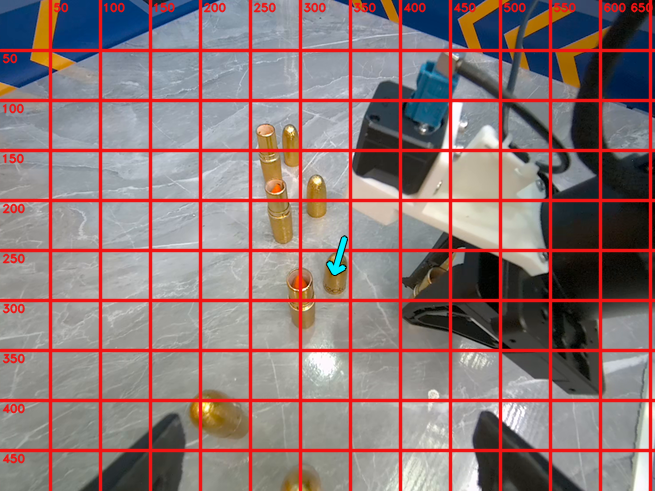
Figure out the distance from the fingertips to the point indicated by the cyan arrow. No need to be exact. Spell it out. Fourteen centimetres.
